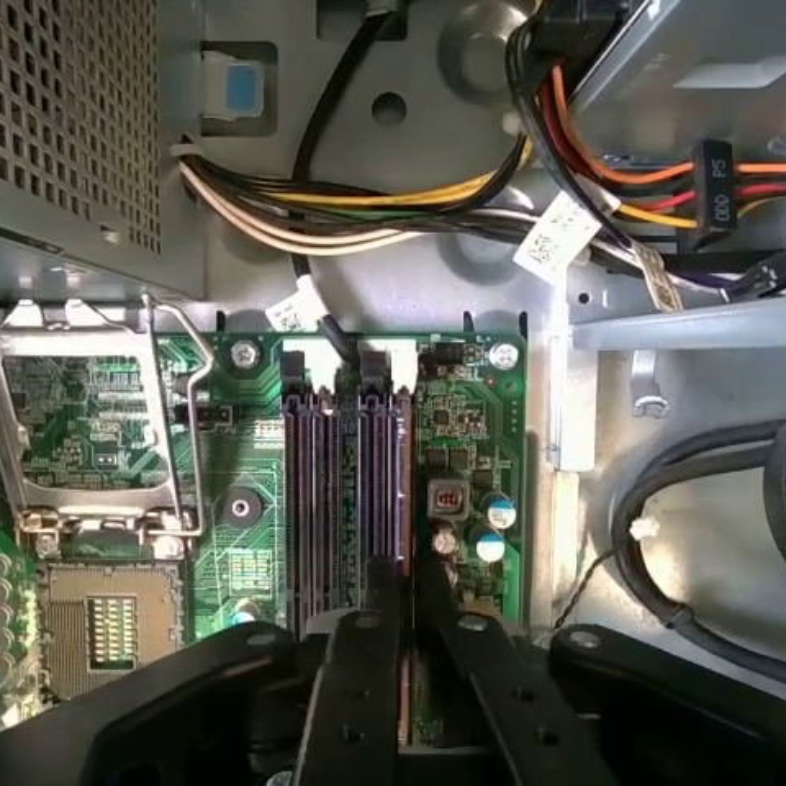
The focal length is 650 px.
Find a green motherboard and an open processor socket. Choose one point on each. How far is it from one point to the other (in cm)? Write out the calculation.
Green motherboard: pixel (467, 411), depth ≈ 18.2 cm
Open processor socket: pixel (107, 614), depth ≈ 18.5 cm
Gap in the image plane ≈ 11.9 cm
Depth gap = 18.5 - 18.2 = 0.3 cm
Distance = sqrt(gap in the image plane^2 + depth gap^2) = sqrt(11.9^2 + 0.3^2) = 11.9 cm
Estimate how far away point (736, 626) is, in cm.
20.3
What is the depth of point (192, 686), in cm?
9.4
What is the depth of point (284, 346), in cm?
18.1
